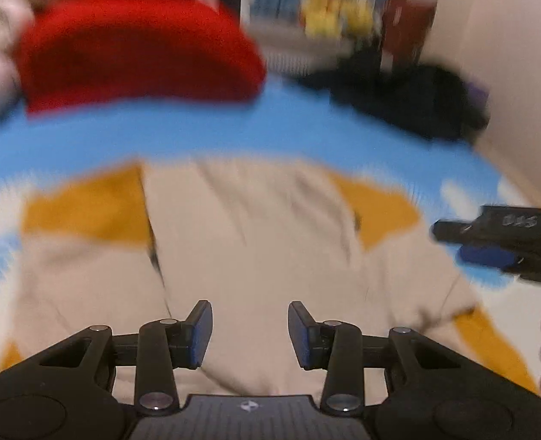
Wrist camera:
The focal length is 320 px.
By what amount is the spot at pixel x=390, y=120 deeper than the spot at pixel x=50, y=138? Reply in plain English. Estimated 35.9 centimetres.
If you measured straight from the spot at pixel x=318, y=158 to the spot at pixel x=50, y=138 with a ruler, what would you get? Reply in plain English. Just about 52.8 centimetres.
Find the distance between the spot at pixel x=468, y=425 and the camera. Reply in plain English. I'd estimate 4.4 centimetres.
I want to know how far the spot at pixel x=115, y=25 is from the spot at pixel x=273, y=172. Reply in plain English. ~42.3 centimetres
